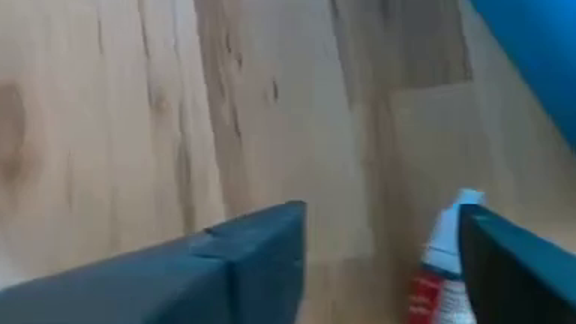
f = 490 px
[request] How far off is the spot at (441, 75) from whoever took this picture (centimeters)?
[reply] 15.6cm
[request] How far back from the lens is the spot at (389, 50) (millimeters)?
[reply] 157mm
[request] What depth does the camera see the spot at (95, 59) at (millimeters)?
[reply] 162mm
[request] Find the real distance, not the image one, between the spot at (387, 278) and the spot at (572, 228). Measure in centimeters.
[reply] 6.3cm
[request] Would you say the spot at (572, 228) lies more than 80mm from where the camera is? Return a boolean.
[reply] true
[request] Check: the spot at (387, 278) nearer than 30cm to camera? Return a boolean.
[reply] true
